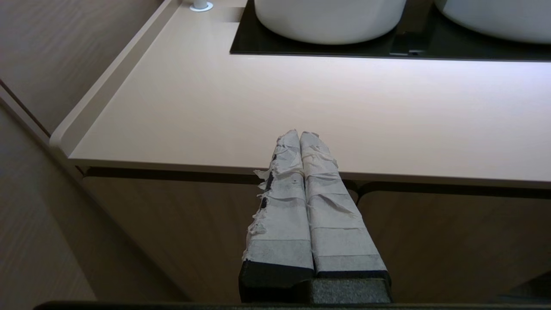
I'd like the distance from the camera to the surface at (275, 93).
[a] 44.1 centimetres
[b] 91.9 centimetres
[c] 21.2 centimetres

[a]

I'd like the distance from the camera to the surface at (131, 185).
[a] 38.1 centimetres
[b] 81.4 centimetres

[a]

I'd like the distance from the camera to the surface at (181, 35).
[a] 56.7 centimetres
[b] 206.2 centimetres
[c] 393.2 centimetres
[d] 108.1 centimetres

[a]

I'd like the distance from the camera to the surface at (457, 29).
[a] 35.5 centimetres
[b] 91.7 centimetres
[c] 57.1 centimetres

[c]

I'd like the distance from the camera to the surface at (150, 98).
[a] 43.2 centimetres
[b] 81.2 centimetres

[a]

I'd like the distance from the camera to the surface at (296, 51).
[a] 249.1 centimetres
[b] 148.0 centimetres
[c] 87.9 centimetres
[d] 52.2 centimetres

[d]

